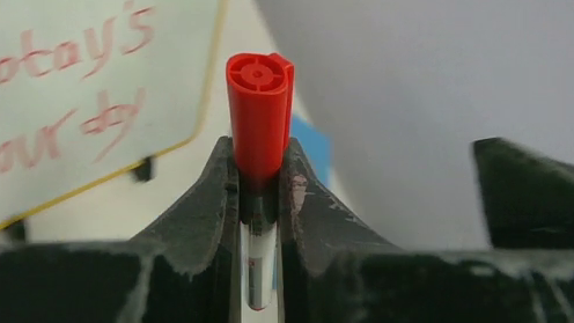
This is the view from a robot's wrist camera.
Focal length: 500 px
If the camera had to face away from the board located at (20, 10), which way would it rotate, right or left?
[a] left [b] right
[b] right
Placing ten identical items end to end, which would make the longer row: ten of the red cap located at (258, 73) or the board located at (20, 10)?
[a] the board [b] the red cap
[a] the board
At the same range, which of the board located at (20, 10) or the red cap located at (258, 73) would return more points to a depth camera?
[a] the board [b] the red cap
[a] the board
